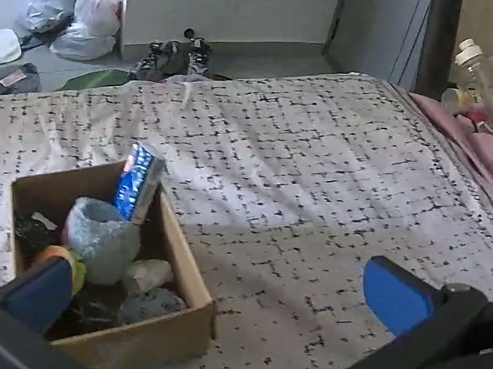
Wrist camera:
Actual length of the blue tissue pack, please. 7.6 centimeters
If you measured from the camera, would the bedspread at 296,180 or the cardboard box at 134,349 be closer? the cardboard box
Please compute the straight-line distance between the bedspread at 296,180 and the blue tissue pack at 143,167. 28.5 centimeters
